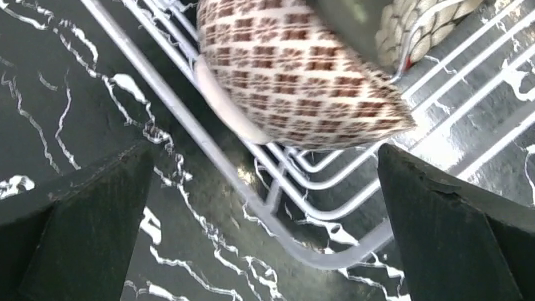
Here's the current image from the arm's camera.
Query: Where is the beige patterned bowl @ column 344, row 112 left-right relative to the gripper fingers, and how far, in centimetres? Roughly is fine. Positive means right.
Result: +3
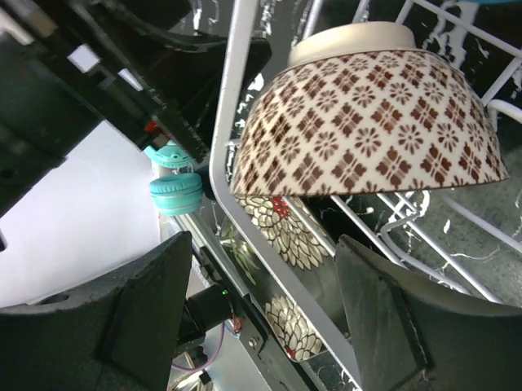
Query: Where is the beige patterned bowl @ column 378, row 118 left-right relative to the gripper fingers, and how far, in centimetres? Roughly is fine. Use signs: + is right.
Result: +4
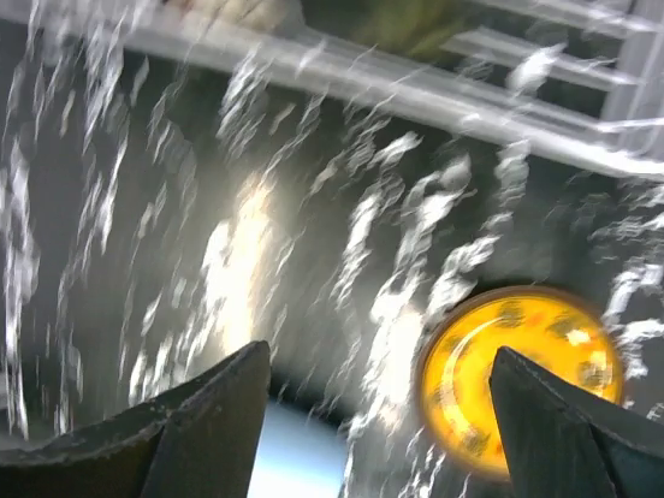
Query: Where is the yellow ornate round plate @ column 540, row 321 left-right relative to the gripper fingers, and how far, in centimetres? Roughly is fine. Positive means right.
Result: +12
